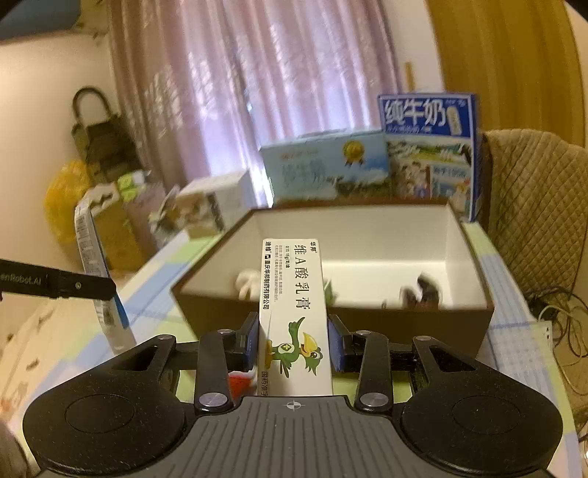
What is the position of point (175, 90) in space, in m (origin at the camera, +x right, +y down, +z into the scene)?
(-0.768, -1.067, 1.439)

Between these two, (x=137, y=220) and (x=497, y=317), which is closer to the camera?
(x=497, y=317)

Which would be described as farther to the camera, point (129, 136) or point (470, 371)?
point (129, 136)

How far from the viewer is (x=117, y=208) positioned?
1.186 meters

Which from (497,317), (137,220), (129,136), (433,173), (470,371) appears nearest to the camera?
(470,371)

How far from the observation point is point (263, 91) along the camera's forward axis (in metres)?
1.356

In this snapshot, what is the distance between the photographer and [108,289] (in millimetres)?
181

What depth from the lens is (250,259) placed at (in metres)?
0.484

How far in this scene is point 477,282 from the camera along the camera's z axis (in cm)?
23.1

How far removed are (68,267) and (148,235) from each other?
754 millimetres

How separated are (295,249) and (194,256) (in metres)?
0.528

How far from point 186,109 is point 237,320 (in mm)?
1696

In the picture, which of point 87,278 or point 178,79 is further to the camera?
point 178,79

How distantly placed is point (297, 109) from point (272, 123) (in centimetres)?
16.8

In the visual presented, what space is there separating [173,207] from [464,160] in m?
1.232

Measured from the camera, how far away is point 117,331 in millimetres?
201

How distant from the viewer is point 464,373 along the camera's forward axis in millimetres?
61

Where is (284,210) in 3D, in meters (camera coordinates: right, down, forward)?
(-0.015, -0.076, 0.477)

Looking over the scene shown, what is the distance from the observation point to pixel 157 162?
5.754ft

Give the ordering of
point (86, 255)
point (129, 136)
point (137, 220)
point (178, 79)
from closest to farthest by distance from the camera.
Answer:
point (86, 255)
point (137, 220)
point (178, 79)
point (129, 136)

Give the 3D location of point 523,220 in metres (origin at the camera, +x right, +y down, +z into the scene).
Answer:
(0.600, -0.089, 0.530)

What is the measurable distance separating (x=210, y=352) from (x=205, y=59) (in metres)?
1.790

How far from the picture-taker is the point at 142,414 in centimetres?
4.7
